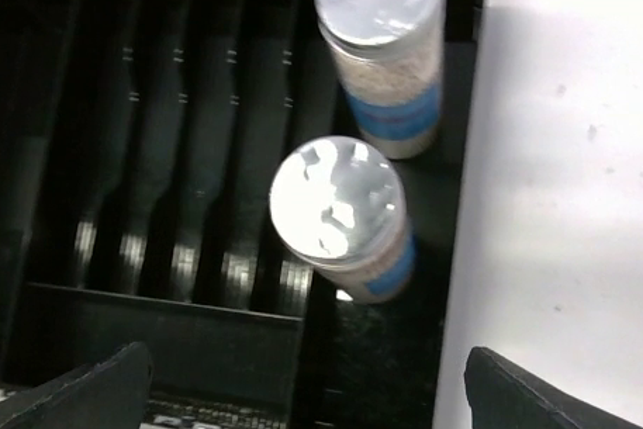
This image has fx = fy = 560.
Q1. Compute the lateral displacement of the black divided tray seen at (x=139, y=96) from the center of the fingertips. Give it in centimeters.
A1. 14.1cm left.

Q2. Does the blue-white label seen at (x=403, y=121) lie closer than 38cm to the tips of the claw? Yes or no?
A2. Yes.

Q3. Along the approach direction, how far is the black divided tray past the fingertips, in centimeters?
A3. ~30.8cm.

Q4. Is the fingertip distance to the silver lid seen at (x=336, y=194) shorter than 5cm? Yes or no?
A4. No.

